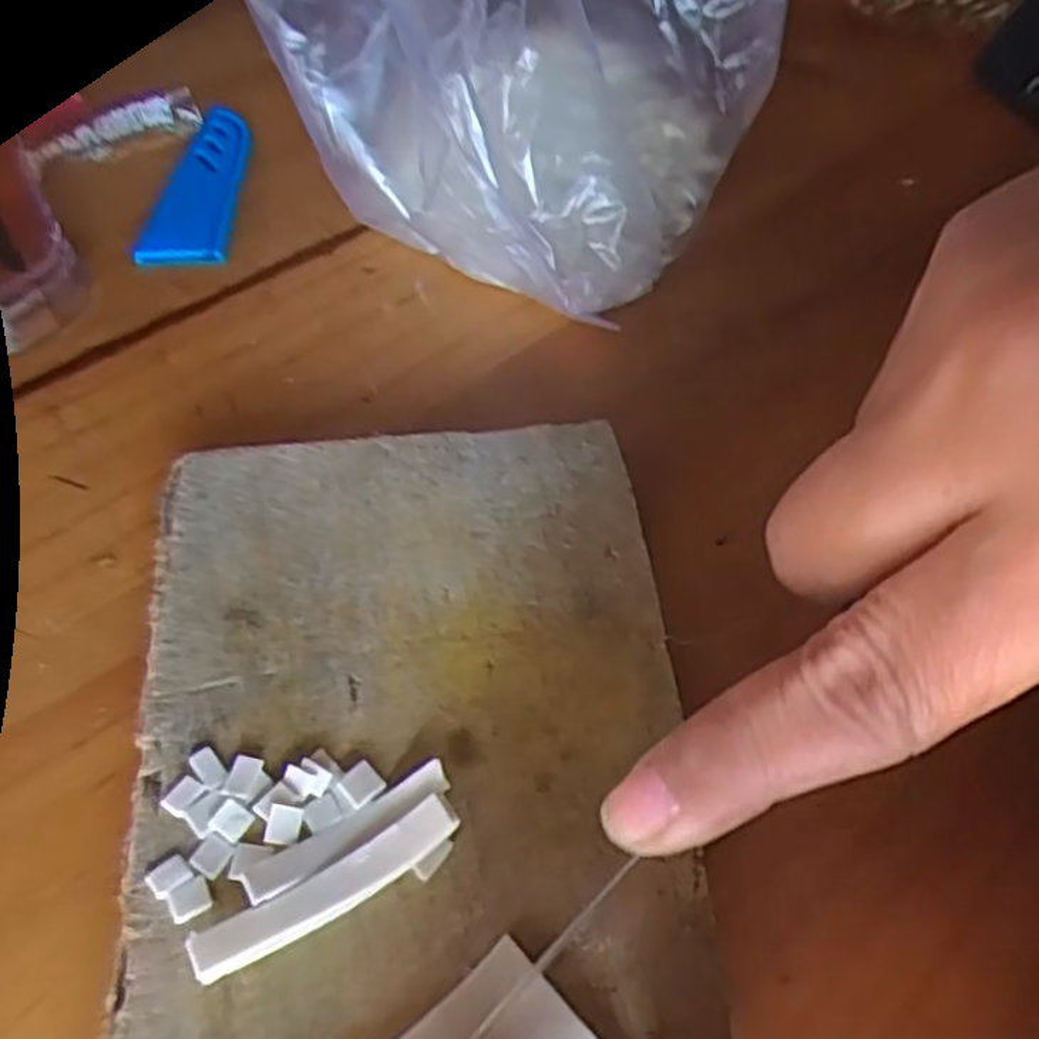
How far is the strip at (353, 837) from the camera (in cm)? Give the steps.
Opposite edges: (246, 892), (444, 776)
Real span across the view ≈ 4.0 cm
Span in the image = √((444 − 246)² + (892 − 776)²) = 229 px
Focal length ≈ 930 px
Depth = focal length × real span / span in the image = 930 × 4.0 / 229 = 16.2 cm
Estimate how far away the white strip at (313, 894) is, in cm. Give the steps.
Opposite edges: (192, 969), (454, 814)
Real span across the view ≈ 5.1 cm
Span in the image = √((454 − 192)² + (969 − 814)²) = 304 px
Depth = focal length × real span / span in the image = 930 × 5.1 / 304 = 15.6 cm
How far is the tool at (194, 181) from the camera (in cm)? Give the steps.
Opposite edges: (233, 110), (154, 268)
Real span across the view ≈ 5.9 cm
Span in the image = √((233 − 154)² + (268 − 110)²) = 177 px
Depth = focal length × real span / span in the image = 930 × 5.9 / 177 = 31.0 cm
